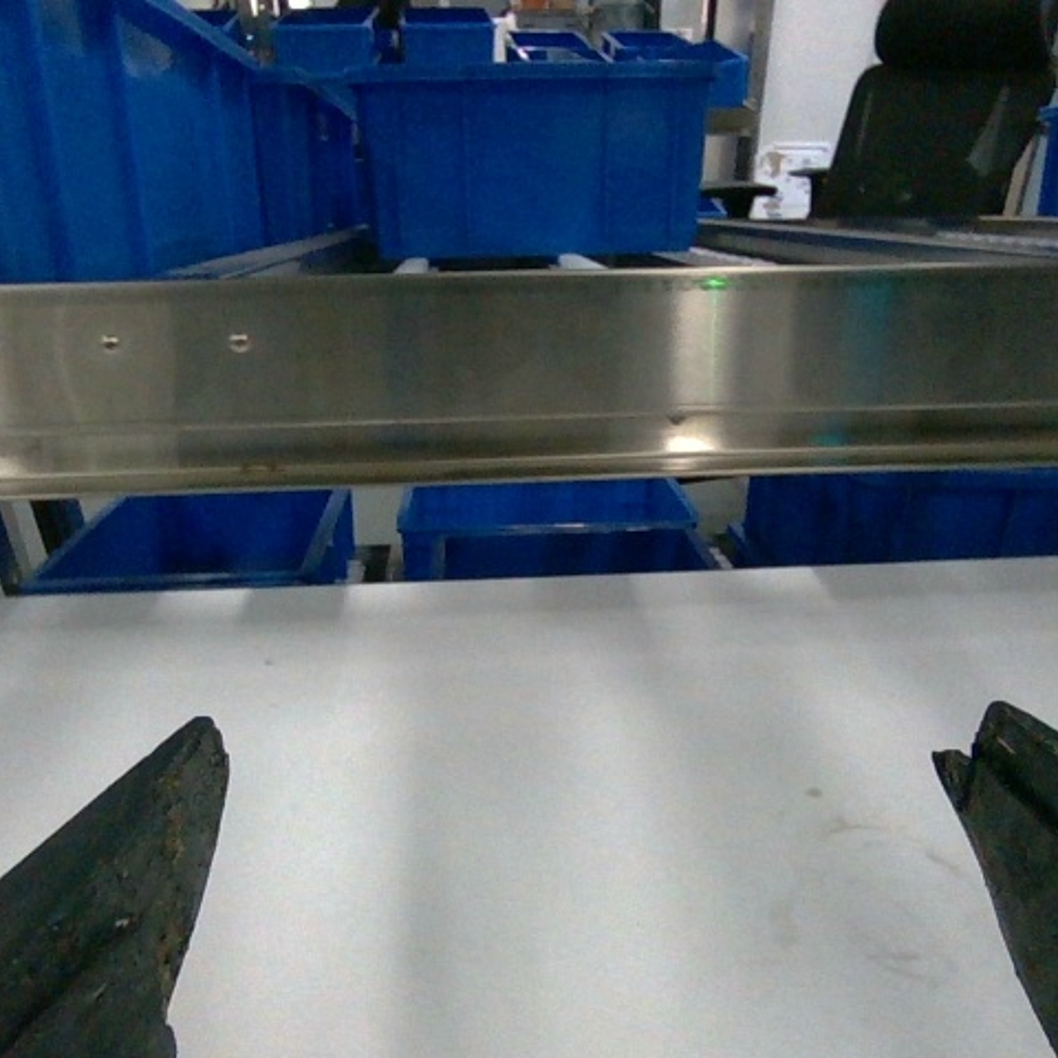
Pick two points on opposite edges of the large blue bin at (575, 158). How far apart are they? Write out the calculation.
Physical size ~ 31.5 cm
Endpoints: (366, 163), (699, 156)
Apparent size = sqrt((699 - 366)**2 + (163 - 156)**2) = 333 px
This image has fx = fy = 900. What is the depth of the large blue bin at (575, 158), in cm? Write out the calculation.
Distance from the camera = focal length * physical size / apparent size = 900 * 31.5 / 333 = 85.1 cm
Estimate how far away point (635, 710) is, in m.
0.419
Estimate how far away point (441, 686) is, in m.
0.433
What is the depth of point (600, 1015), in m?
0.290
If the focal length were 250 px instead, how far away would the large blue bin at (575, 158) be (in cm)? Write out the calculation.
Distance from the camera = focal length * physical size / apparent size = 250 * 31.5 / 333 = 23.6 cm
